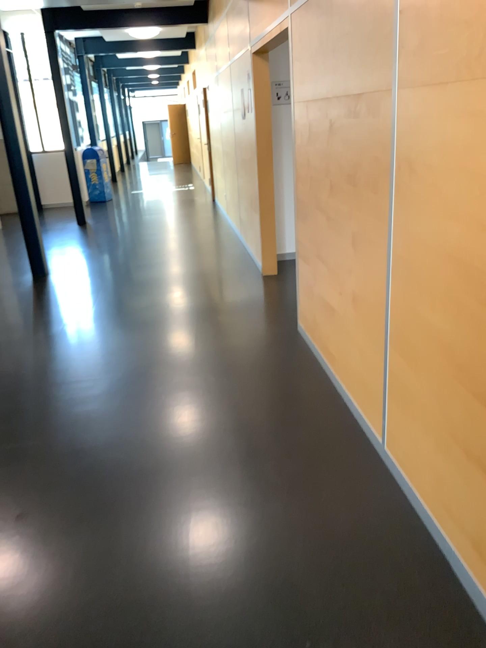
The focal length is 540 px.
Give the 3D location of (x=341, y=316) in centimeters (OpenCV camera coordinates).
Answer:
(52, 0, 285)

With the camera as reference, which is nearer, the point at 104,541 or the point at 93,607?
the point at 93,607

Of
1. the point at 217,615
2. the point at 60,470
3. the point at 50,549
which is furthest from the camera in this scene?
the point at 60,470

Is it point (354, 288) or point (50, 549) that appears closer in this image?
point (50, 549)

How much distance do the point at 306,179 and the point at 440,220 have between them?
1532 millimetres

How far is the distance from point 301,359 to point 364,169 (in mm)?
1650

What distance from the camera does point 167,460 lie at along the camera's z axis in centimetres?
262

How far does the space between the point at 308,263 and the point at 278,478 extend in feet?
4.44

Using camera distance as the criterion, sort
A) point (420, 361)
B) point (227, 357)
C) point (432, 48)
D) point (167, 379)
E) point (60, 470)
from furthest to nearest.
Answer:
point (227, 357)
point (167, 379)
point (60, 470)
point (420, 361)
point (432, 48)

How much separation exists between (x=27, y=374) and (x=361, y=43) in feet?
9.44

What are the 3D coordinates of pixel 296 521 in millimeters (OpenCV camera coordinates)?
(216, 816, 2164)

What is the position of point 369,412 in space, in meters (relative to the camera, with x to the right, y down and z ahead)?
(0.60, 0.45, 2.57)

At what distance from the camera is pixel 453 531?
1805 millimetres

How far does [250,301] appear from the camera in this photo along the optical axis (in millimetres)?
4848

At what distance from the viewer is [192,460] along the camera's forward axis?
2604 millimetres

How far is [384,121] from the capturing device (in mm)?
1992

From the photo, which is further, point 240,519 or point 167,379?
point 167,379

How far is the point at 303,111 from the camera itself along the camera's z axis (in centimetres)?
306

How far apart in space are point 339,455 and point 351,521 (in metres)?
0.45

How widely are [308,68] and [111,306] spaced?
110 inches

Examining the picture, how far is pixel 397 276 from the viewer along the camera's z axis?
2.07 meters

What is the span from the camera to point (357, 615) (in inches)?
68.7

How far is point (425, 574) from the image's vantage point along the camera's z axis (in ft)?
6.16
